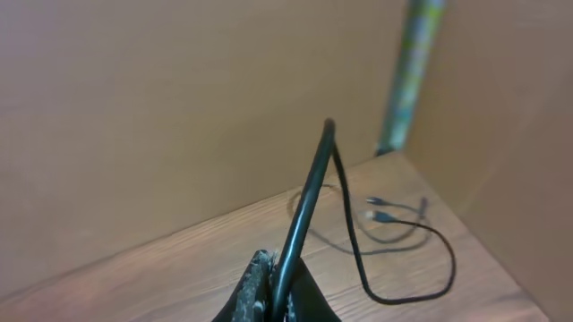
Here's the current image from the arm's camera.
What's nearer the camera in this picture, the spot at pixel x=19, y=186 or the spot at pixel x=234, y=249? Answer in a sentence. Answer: I'd say the spot at pixel x=19, y=186.
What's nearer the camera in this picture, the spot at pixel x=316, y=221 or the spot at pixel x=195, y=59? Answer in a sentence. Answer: I'd say the spot at pixel x=195, y=59.
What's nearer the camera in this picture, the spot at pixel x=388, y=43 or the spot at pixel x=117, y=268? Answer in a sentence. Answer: I'd say the spot at pixel x=388, y=43.
